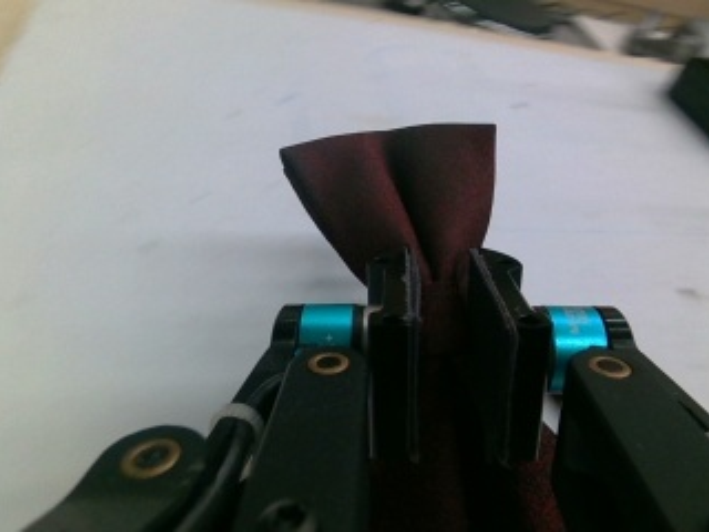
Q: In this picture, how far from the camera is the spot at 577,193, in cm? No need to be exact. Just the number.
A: 25
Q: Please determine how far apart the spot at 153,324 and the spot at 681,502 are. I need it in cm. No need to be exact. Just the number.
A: 15
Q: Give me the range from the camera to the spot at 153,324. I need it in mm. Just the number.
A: 157
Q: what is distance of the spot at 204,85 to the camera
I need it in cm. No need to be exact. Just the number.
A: 25
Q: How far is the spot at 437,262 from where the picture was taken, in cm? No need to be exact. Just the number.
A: 12
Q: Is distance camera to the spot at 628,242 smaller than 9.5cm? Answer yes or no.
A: No.
